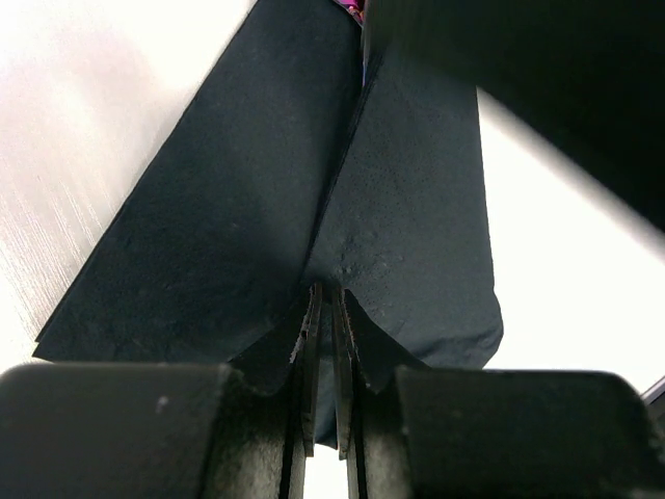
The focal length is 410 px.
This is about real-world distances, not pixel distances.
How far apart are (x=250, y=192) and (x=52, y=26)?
6.7cm

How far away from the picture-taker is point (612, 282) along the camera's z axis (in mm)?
247

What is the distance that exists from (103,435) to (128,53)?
11.3 cm

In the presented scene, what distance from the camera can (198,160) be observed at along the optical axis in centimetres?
12.6

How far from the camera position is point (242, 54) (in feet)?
0.407

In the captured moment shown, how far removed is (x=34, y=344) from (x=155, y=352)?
3.3 centimetres

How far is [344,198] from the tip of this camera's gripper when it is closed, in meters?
0.038

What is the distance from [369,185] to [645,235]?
0.700 feet

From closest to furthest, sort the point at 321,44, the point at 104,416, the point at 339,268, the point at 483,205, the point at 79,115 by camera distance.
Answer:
the point at 104,416 → the point at 79,115 → the point at 321,44 → the point at 339,268 → the point at 483,205

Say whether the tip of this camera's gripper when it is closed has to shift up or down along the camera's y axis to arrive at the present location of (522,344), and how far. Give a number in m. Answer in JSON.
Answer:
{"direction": "down", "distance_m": 0.032}

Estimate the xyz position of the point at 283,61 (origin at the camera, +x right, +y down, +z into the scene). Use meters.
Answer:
(-0.016, -0.060, 0.129)

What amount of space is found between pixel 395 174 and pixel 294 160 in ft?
0.129

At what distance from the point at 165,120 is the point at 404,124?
82mm

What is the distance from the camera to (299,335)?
0.101 meters

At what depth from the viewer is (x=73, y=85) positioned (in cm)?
10.8

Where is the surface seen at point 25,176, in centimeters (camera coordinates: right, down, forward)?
(-8.1, -2.0, 10.6)

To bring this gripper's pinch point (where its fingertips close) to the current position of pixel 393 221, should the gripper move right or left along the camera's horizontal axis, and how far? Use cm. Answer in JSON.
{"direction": "right", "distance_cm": 2.6}

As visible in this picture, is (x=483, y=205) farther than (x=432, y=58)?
Yes

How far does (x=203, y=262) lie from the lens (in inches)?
5.24

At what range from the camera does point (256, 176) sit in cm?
13.4

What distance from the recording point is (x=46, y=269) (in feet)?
0.370

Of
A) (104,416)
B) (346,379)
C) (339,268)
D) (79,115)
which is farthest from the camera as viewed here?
(339,268)

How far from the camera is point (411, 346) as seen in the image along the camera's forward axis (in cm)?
17.6

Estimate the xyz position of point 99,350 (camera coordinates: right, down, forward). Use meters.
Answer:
(-0.072, 0.031, 0.125)

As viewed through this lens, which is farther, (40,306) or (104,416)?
(40,306)

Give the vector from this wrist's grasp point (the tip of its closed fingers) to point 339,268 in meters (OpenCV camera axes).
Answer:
(0.005, -0.012, 0.004)
